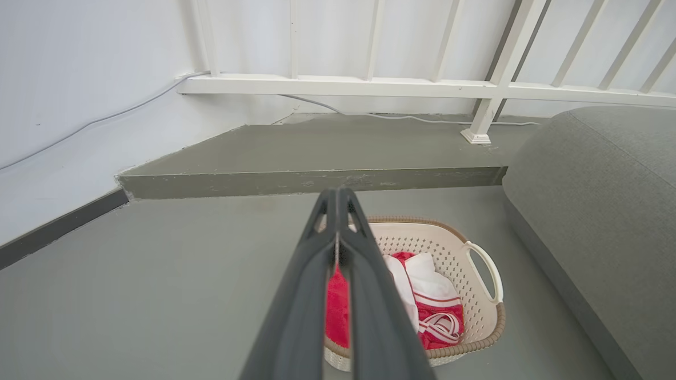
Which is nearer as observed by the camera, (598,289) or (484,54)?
(598,289)

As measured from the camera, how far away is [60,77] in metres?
0.453

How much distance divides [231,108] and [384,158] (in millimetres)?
464

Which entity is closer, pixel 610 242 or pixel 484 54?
pixel 610 242

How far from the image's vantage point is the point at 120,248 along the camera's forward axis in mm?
570

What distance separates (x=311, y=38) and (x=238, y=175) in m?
0.500

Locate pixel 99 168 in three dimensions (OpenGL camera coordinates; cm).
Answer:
(-52.8, 4.7, -58.3)

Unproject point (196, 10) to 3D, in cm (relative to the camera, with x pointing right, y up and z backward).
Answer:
(-30.3, 38.6, -56.4)

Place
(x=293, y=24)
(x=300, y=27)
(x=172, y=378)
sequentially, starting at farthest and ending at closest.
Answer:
(x=300, y=27) > (x=293, y=24) > (x=172, y=378)

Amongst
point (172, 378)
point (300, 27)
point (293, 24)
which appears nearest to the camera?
point (172, 378)

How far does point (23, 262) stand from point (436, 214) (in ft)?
3.044

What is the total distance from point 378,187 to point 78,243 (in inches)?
28.25

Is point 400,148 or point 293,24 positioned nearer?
point 293,24

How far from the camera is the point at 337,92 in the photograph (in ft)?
2.324

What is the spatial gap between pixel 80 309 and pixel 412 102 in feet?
3.477

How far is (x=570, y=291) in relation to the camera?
50.8cm

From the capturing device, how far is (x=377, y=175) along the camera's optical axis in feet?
2.454

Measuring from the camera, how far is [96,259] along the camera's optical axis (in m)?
0.545

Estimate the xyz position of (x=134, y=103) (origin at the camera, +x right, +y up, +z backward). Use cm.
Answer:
(-44.2, 18.9, -57.4)

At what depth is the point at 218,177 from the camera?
26.47 inches

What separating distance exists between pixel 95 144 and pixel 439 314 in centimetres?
75.2

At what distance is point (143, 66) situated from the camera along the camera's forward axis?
1.813 ft

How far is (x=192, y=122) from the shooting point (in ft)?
2.343
